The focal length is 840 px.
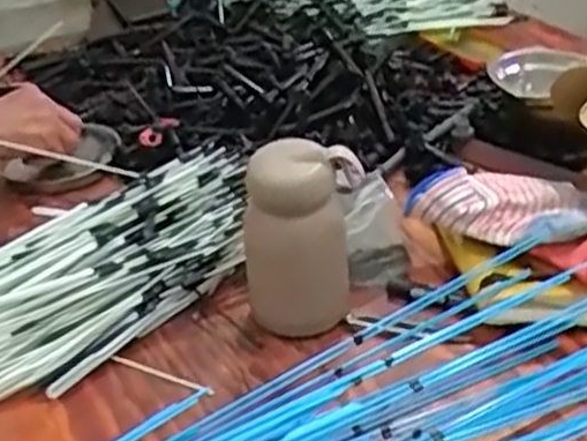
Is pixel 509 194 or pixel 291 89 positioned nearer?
pixel 509 194

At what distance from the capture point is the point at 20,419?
0.61m

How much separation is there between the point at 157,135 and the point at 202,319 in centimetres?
29.0

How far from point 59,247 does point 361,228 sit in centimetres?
24.9

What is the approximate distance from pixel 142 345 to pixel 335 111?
13.47 inches

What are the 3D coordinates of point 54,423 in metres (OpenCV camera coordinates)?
(-0.170, 0.145, 0.602)

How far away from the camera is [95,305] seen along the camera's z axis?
2.172 feet

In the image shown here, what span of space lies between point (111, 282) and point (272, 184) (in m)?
0.16

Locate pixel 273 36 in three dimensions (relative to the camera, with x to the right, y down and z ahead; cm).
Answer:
(-2.3, -21.7, 99.6)

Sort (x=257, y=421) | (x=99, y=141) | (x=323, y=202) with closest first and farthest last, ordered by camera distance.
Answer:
1. (x=257, y=421)
2. (x=323, y=202)
3. (x=99, y=141)

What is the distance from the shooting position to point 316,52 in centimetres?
96.4

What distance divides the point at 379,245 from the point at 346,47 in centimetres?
34.9

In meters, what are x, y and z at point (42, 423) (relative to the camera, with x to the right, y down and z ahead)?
(-0.180, 0.145, 0.604)

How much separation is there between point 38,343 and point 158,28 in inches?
28.46

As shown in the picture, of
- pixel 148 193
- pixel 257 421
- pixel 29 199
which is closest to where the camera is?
pixel 257 421

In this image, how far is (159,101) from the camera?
1.01 meters

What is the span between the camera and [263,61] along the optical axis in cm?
96.4

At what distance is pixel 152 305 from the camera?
2.210ft

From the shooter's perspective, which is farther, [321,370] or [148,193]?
[148,193]

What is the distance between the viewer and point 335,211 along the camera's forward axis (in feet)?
2.09

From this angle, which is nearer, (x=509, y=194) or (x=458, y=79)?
(x=509, y=194)

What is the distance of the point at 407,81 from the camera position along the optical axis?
975mm

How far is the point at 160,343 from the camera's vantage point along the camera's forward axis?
0.67 meters
